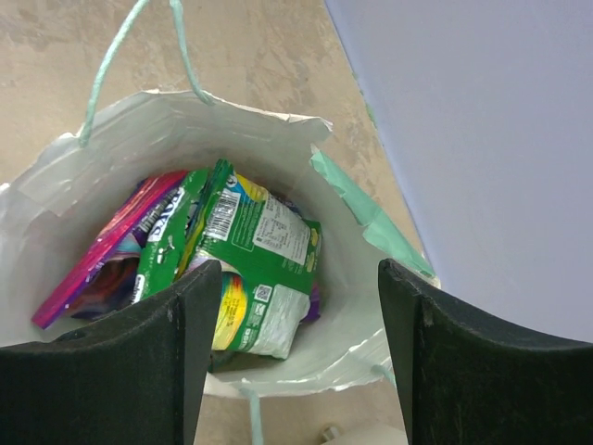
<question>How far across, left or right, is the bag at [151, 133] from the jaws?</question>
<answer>I'd say 93 millimetres left.</answer>
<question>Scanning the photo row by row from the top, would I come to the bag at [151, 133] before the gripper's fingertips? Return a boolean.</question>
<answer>True.</answer>
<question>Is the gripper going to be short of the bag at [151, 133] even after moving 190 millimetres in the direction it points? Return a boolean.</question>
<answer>false</answer>
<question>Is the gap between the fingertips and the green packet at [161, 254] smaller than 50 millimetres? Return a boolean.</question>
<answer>false</answer>
